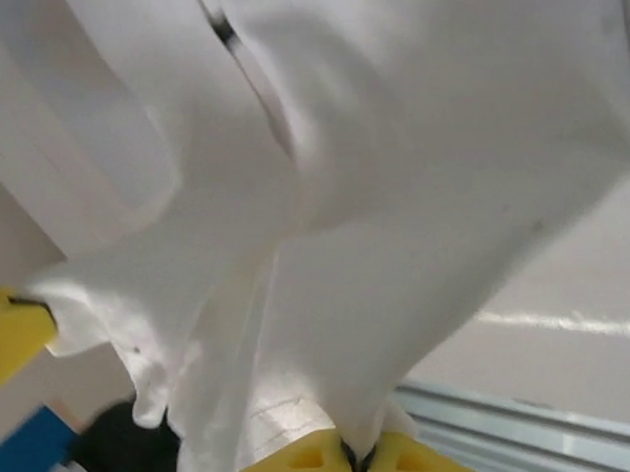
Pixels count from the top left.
Figure out whether the spot at pixel 450,76 or the spot at pixel 57,95 is nearer the camera.
Answer: Pretty sure it's the spot at pixel 450,76.
what depth is the spot at pixel 110,24 at
Answer: Roughly 28.3 centimeters from the viewpoint.
what is distance of the spot at pixel 13,100 to the camera
Answer: Somewhere near 44.5 centimeters.
Estimate how far from the lens the spot at pixel 339,152 is.
Answer: Around 21.5 centimeters.
How far from the camera would you say the spot at pixel 612,420 is?
Answer: 23.2 centimeters from the camera.
what is distance of the spot at pixel 569,391 to the camera
Answer: I'd estimate 23.9 centimeters.
Estimate the real-world distance between the spot at pixel 339,152 and the spot at pixel 110,24.
Answer: Roughly 14.6 centimeters in a straight line.
